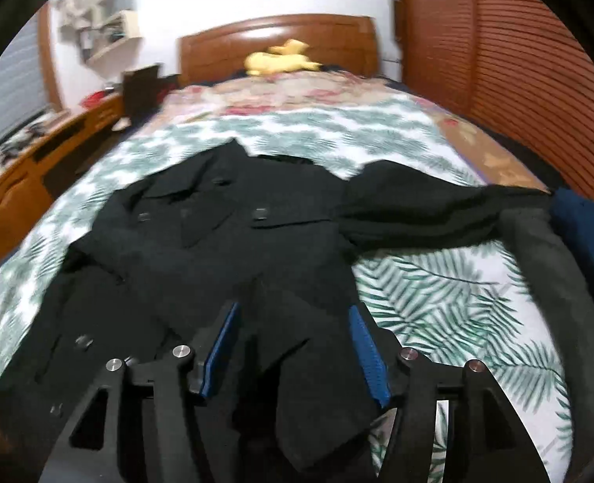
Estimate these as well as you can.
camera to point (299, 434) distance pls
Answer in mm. Close to 94 mm.
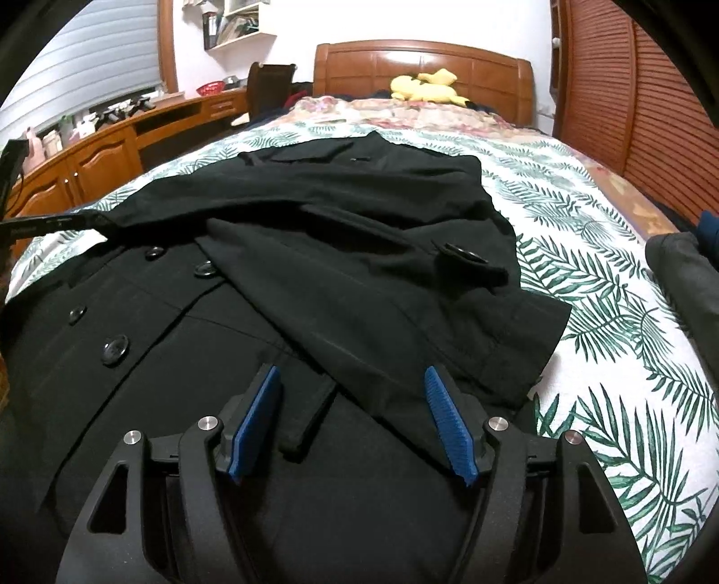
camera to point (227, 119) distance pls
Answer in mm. Close to 1416 mm.
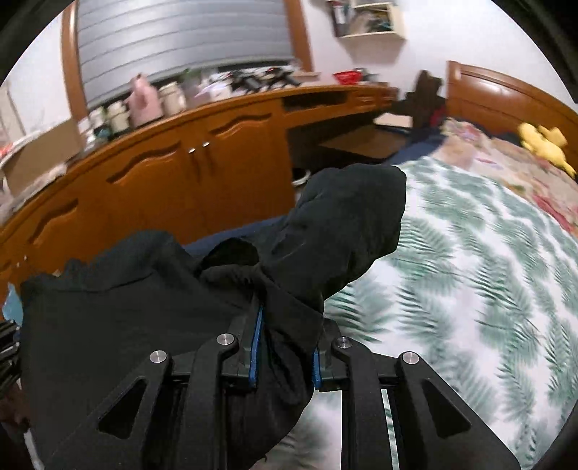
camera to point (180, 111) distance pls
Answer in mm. Close to 755 mm.
